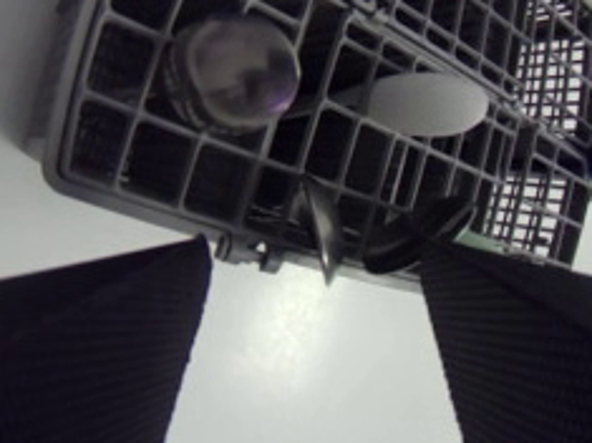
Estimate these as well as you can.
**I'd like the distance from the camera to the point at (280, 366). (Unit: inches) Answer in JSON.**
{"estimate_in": 12.1}

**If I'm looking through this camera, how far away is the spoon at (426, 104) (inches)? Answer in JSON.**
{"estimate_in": 5.8}

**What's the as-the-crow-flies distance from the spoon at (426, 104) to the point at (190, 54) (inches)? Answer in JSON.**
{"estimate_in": 2.6}

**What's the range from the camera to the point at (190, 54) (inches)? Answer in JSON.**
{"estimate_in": 4.9}

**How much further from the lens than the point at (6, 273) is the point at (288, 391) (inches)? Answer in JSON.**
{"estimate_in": 3.4}

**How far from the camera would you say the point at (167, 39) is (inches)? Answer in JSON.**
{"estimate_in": 5.1}

